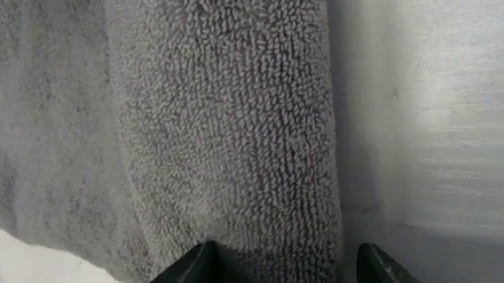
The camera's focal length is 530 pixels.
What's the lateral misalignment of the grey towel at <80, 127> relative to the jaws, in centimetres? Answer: left 8.4
